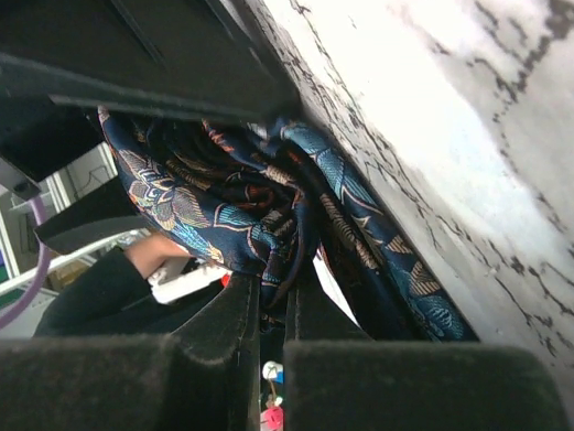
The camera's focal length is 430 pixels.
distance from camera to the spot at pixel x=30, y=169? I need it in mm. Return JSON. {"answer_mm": 192}
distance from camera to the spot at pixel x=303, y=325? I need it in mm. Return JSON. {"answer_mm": 86}
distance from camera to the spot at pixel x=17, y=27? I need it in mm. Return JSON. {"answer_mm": 122}
